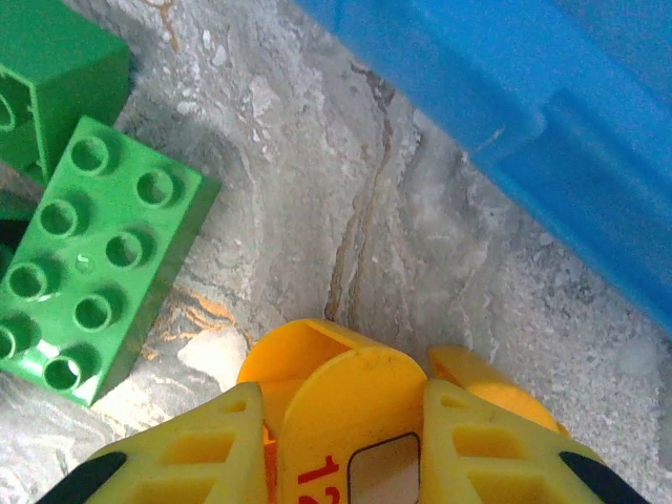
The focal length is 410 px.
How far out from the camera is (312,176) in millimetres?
117

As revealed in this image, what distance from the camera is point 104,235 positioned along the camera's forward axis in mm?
96

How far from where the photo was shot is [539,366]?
12.4 cm

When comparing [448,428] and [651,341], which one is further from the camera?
[651,341]

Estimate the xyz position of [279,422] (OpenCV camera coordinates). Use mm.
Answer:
(-10, 30, 73)

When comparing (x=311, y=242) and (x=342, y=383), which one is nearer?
(x=342, y=383)

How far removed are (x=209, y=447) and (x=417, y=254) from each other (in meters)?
0.07

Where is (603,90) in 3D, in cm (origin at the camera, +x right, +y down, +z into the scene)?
(4.1, -2.5, 6.3)

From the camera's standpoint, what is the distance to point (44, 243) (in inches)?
3.74

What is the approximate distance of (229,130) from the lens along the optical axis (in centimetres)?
11.5

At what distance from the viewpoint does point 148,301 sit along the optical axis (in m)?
0.10

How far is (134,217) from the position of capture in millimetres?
96

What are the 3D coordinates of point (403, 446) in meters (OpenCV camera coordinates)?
(0.011, 0.032, 0.066)

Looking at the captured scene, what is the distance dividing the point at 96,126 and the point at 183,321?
0.183 ft

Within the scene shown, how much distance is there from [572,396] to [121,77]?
0.16m

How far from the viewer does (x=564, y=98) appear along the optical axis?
6.3 cm

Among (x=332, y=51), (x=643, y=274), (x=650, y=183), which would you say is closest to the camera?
(x=650, y=183)

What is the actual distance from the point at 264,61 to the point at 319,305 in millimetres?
71

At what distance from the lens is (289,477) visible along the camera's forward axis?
0.07 meters

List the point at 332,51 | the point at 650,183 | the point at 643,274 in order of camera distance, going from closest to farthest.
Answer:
the point at 650,183 < the point at 643,274 < the point at 332,51

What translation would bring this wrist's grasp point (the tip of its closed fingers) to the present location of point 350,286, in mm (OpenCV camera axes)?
(3, -26, 26)

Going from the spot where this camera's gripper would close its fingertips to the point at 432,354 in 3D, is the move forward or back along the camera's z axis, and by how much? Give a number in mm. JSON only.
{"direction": "forward", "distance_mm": 24}

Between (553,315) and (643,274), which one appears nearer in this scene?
(643,274)

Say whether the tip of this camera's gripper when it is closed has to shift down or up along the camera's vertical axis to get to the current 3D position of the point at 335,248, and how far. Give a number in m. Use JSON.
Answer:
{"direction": "up", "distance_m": 0.037}

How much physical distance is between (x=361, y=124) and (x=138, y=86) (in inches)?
2.49

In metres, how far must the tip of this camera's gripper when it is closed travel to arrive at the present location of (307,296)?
0.04

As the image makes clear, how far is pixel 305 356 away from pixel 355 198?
0.151ft
